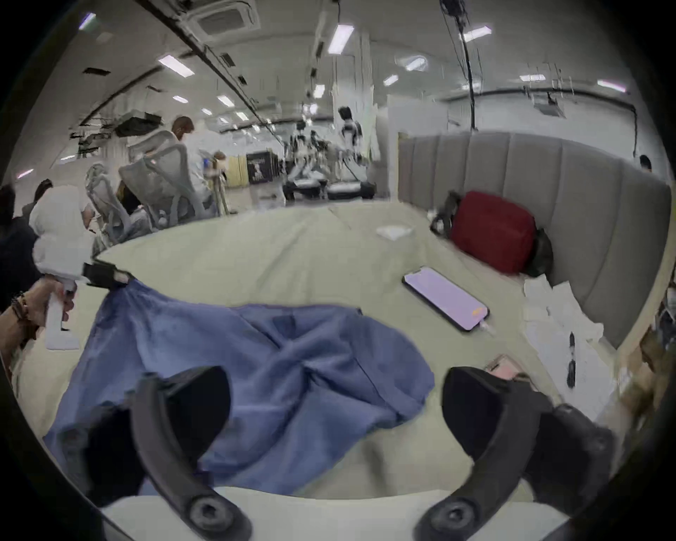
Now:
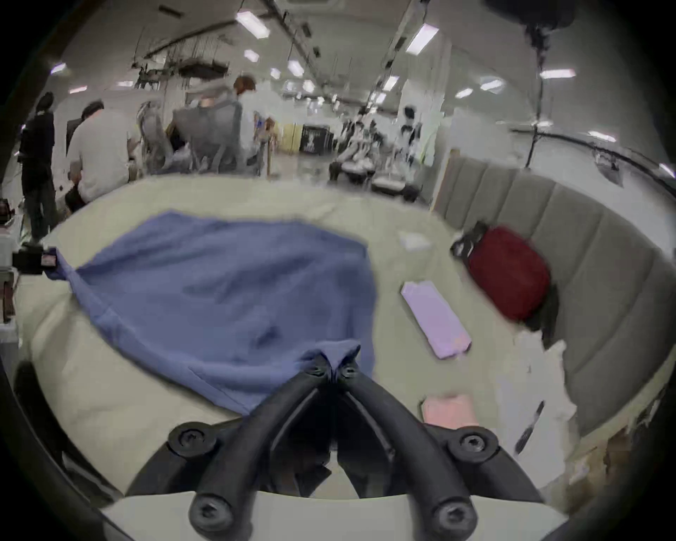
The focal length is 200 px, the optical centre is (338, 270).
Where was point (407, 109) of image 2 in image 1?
[341, 111]
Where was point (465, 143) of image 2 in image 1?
[408, 125]
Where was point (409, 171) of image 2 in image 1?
[360, 170]
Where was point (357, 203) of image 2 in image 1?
[326, 212]
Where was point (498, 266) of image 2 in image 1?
[482, 229]
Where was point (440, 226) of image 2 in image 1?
[411, 212]
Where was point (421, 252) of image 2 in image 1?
[406, 239]
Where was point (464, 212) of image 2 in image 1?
[429, 191]
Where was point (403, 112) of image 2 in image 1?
[339, 115]
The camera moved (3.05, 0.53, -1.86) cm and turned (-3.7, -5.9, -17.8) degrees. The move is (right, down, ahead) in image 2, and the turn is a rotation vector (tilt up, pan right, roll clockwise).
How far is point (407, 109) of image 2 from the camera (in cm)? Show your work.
Match in image 1: (341, 111)
Lens distortion: too large to triangulate
Estimated depth ~ 210.2 cm
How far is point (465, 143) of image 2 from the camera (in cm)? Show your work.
Match in image 1: (408, 125)
Lens distortion: too large to triangulate
Estimated depth ~ 210.1 cm
